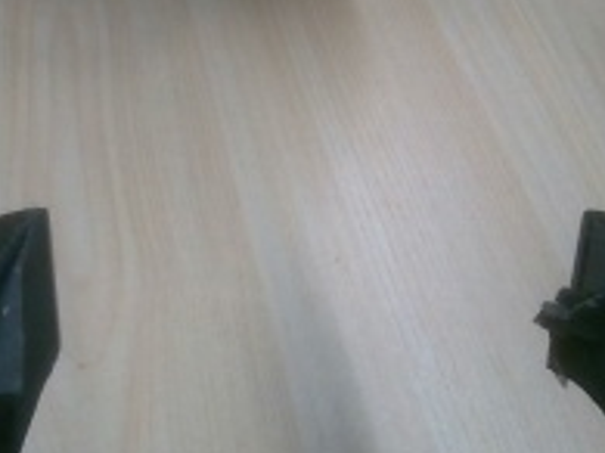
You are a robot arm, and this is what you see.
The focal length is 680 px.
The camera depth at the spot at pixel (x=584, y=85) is 22.0 centimetres.
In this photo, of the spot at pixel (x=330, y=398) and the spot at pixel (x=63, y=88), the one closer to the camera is the spot at pixel (x=330, y=398).
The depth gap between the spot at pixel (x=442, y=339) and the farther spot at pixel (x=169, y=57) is 3.9 centimetres.
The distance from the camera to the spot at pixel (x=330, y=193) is 19.4 centimetres.
